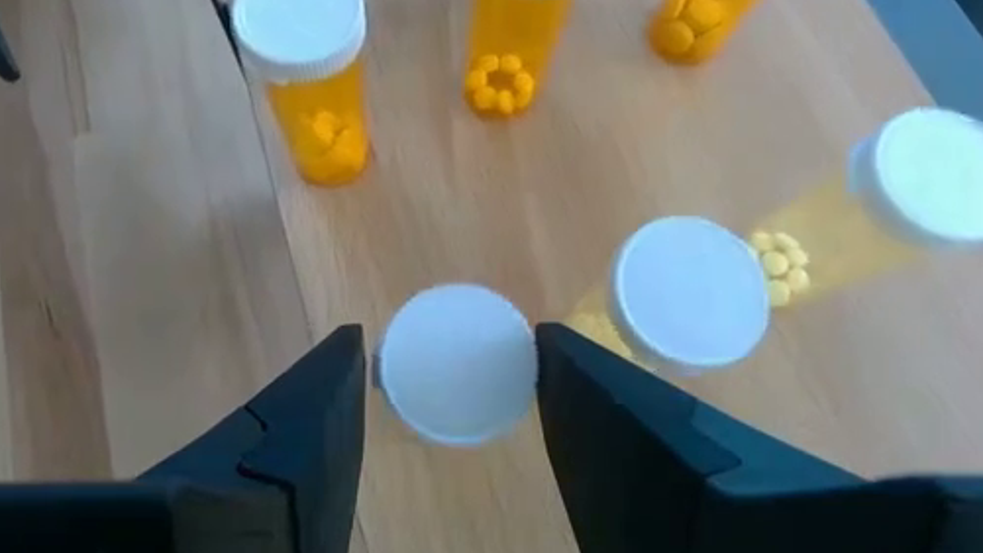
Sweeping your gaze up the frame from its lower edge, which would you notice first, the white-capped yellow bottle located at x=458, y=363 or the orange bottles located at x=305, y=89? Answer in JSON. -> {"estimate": "the white-capped yellow bottle"}
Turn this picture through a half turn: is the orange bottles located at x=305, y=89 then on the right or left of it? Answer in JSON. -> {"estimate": "right"}
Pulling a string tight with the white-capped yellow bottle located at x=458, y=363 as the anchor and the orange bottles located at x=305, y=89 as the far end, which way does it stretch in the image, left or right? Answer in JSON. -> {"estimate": "left"}
